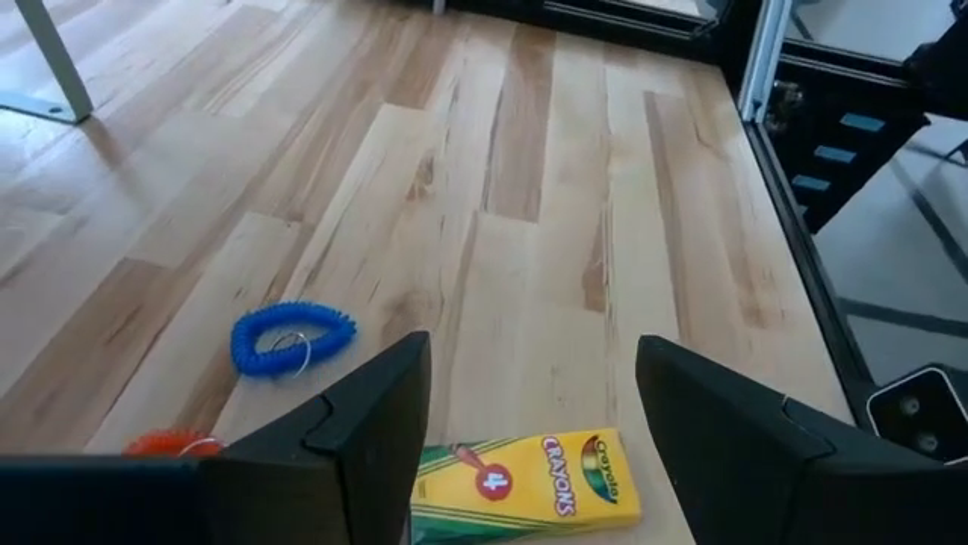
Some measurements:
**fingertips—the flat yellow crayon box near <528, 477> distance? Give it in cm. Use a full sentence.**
The fingertips are 11.7 cm from the flat yellow crayon box near <528, 477>.

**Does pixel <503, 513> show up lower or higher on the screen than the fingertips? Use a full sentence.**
Pixel <503, 513> is lower in the image.

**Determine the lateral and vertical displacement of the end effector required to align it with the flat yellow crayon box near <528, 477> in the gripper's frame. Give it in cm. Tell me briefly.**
Move 0.7 cm right and 9.5 cm down.

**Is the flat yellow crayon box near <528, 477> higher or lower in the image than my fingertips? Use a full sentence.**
In the image, the flat yellow crayon box near <528, 477> appears lower than the fingertips.

